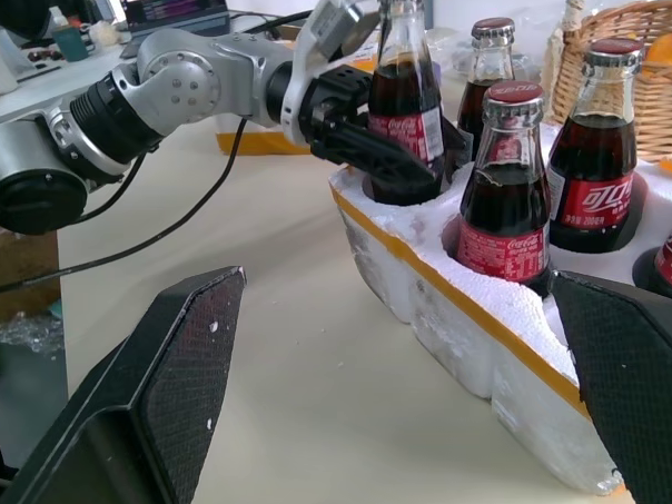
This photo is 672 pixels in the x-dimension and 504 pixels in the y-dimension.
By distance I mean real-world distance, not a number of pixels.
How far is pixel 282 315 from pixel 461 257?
0.567ft

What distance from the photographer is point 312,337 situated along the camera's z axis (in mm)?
349

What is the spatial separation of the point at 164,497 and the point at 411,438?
9.26 inches

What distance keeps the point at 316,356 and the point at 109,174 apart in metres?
0.210

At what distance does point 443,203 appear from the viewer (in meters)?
0.287

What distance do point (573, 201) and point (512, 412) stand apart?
121mm

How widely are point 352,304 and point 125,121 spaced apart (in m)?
0.220

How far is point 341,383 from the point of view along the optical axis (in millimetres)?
313

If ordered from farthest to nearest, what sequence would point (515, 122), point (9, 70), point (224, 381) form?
point (9, 70)
point (515, 122)
point (224, 381)

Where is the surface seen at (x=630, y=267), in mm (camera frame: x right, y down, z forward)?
(159, 8, 236)

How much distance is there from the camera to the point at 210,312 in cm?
8.1

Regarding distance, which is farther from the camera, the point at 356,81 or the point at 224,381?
the point at 356,81

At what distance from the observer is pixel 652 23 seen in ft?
1.559

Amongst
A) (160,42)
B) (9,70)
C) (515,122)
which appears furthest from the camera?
(9,70)

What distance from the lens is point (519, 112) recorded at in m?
0.205

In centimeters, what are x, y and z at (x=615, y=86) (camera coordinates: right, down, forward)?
(13.9, -8.2, 21.8)

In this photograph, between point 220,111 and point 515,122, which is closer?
point 515,122

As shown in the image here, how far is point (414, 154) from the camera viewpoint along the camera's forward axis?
0.924ft

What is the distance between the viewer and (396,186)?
288 millimetres

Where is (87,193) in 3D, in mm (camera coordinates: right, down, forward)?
(-192, -46, 336)

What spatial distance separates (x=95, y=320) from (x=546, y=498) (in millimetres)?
389

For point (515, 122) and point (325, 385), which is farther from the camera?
point (325, 385)

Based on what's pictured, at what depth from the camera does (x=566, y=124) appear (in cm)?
23.8
